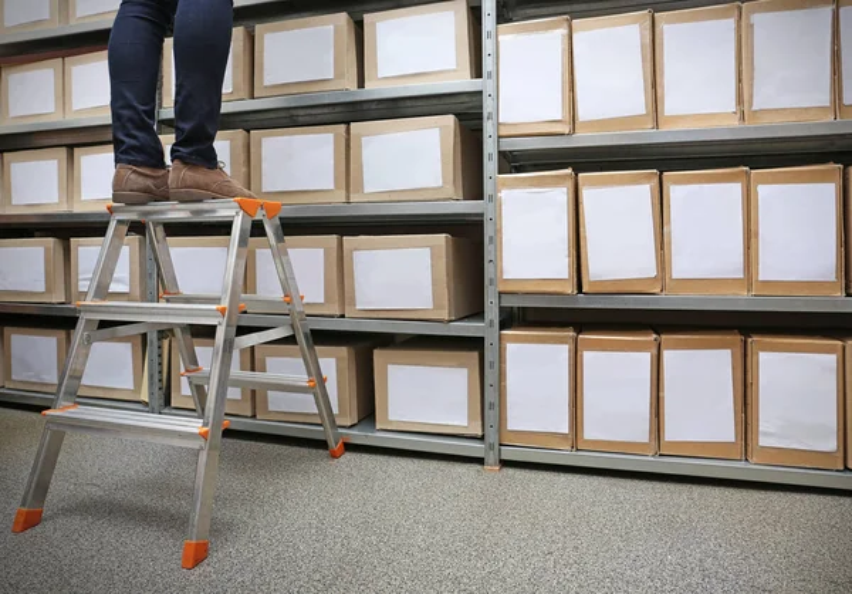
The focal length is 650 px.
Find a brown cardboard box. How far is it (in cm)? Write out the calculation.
Location: (412, 277)
Endpoints: (345, 276), (480, 279)
Size in the image = √((480 - 345)² + (279 - 276)²) = 135 px
Physical size ≈ 46.2 cm
Depth = focal length · physical size / size in the image = 650 · 46.2 / 135 = 222.4 cm
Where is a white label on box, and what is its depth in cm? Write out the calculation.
Location: (793, 58)
Endpoints: (785, 108), (800, 10)
Size in the image = √((800 - 785)² + (108 - 10)²) = 99 px
Physical size ≈ 28.7 cm
Depth = focal length · physical size / size in the image = 650 · 28.7 / 99 = 188.4 cm
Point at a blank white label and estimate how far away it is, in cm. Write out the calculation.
Location: (798, 401)
Endpoints: (793, 353), (803, 448)
Size in the image = √((803 - 793)² + (448 - 353)²) = 96 px
Physical size ≈ 28.2 cm
Depth = focal length · physical size / size in the image = 650 · 28.2 / 96 = 190.9 cm
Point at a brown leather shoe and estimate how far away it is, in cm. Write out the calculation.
Location: (202, 184)
Endpoints: (169, 179), (256, 196)
Size in the image = √((256 - 169)² + (196 - 179)²) = 89 px
Physical size ≈ 23.6 cm
Depth = focal length · physical size / size in the image = 650 · 23.6 / 89 = 172.4 cm
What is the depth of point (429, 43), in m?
2.154
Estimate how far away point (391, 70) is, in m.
2.200
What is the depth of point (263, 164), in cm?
233.9
